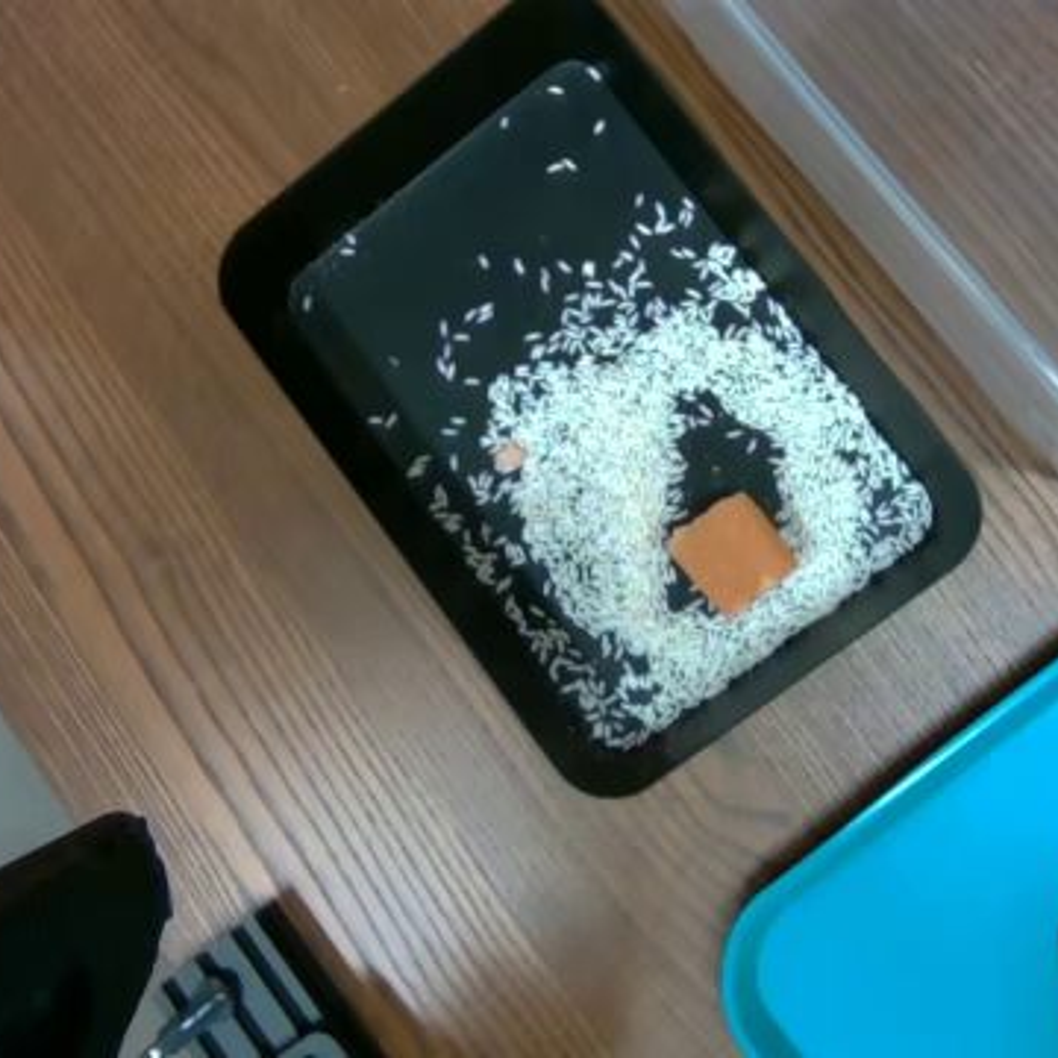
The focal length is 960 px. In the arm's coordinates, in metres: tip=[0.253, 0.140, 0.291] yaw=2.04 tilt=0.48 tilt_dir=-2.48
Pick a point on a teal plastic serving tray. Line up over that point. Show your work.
Teal plastic serving tray: pixel (891, 953)
Where the gripper would land: (689, 626)
Offset right in the picture: about 0.082 m
Offset up in the picture: about -0.130 m
Picture right, in the arm's axes = (cos(yaw), sin(yaw)) = (cos(2.04), sin(2.04)) = (-0.452, 0.892)
Picture up, in the arm's axes = (-sin(yaw), cos(yaw)) = (-0.892, -0.452)
Move = offset right * picture right + offset up * picture up = 0.082 * (-0.452, 0.892) + (-0.130) * (-0.892, -0.452) = (0.079, 0.132) m
Target = tip + move = (0.253, 0.140) + (0.079, 0.132) = (0.332, 0.272) m
Length of the move = sqrt(0.079^2 + 0.132^2) = 0.154 m
Already lined up (within 0.02 m)? 0.154 >= 0.02, so no
